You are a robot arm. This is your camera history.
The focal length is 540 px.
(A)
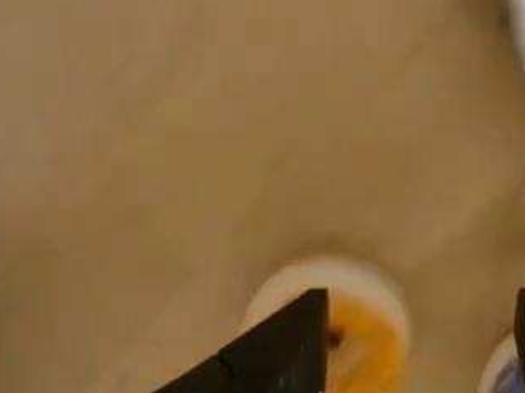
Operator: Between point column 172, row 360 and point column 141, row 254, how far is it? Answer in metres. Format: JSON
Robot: {"estimate_m": 0.038}
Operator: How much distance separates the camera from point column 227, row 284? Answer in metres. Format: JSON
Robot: {"estimate_m": 0.175}
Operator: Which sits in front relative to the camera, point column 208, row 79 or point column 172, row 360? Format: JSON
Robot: {"estimate": "point column 208, row 79"}
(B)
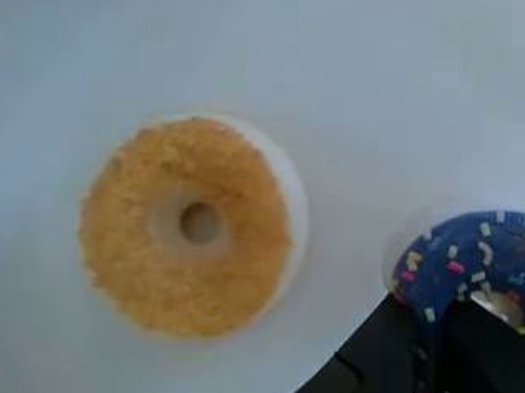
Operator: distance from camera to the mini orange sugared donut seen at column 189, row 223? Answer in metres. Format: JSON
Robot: {"estimate_m": 0.119}
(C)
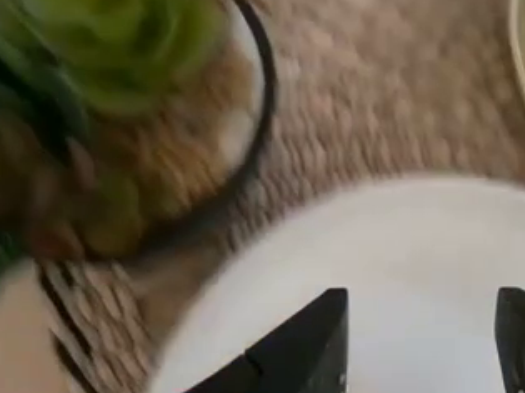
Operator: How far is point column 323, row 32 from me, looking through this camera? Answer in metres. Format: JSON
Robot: {"estimate_m": 0.232}
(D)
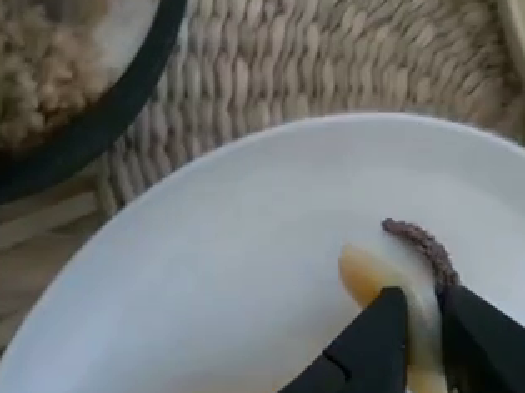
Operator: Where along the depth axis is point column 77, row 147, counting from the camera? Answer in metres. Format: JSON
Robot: {"estimate_m": 0.102}
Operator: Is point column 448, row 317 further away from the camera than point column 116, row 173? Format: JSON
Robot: {"estimate": false}
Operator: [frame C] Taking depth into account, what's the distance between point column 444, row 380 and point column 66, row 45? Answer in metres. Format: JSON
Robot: {"estimate_m": 0.158}
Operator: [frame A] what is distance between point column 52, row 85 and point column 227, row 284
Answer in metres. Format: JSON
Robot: {"estimate_m": 0.076}
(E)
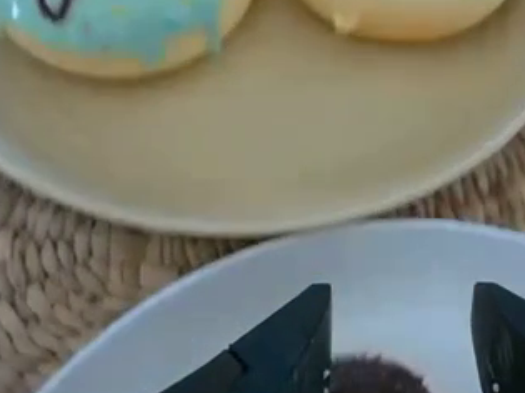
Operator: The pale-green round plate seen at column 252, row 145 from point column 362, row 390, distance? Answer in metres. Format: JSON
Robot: {"estimate_m": 0.080}
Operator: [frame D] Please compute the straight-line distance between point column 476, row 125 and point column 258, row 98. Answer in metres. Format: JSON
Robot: {"estimate_m": 0.073}
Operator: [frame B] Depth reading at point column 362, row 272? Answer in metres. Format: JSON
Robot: {"estimate_m": 0.135}
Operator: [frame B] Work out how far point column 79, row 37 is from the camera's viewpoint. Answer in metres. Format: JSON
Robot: {"estimate_m": 0.129}
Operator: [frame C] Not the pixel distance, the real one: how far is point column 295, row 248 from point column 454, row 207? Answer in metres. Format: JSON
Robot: {"estimate_m": 0.060}
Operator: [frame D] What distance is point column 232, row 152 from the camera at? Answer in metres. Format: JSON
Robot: {"estimate_m": 0.142}
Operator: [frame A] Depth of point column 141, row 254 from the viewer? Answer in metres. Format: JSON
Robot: {"estimate_m": 0.175}
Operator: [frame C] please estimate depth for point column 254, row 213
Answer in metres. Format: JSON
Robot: {"estimate_m": 0.210}
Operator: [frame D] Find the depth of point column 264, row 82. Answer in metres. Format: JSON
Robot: {"estimate_m": 0.166}
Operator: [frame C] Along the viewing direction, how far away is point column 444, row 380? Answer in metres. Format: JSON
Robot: {"estimate_m": 0.184}
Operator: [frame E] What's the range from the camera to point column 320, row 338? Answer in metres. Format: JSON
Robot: {"estimate_m": 0.082}
